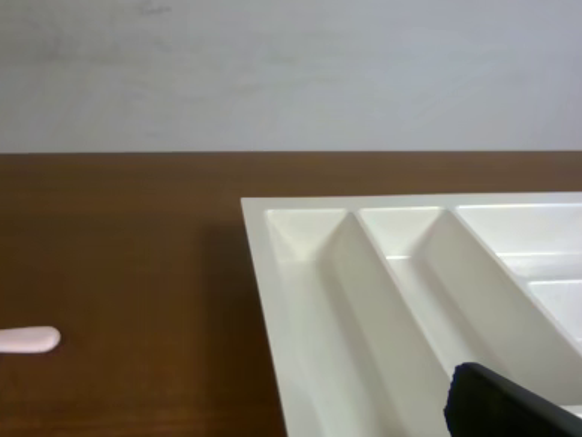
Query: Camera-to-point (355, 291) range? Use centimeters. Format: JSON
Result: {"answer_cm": 38.6}
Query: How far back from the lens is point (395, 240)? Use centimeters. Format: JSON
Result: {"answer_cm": 43.3}
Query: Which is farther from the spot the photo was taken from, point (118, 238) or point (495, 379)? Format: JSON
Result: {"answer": "point (118, 238)"}
